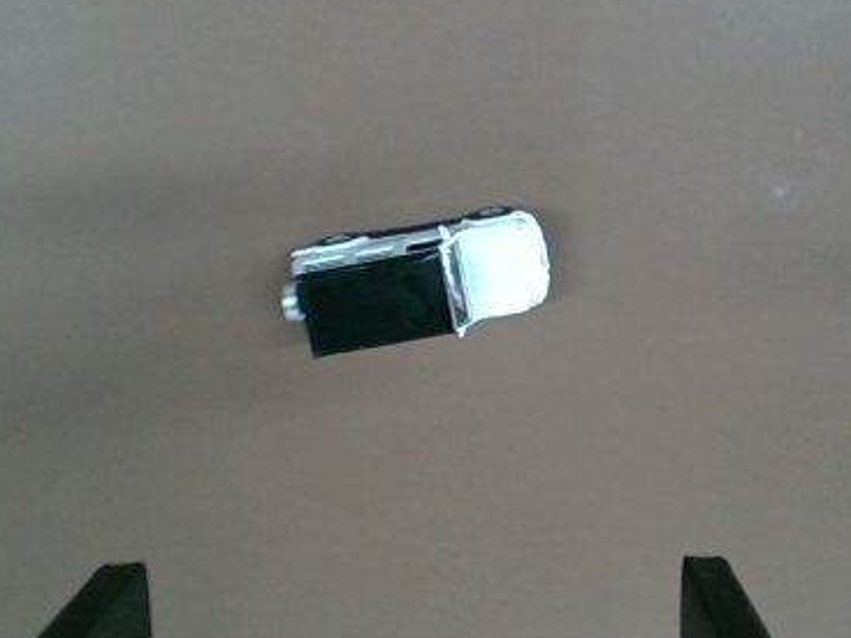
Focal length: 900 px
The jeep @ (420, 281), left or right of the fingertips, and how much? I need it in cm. Left by 1.7 cm
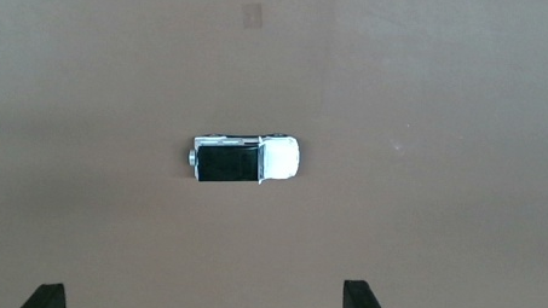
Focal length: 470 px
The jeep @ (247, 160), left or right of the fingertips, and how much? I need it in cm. Right by 2.1 cm
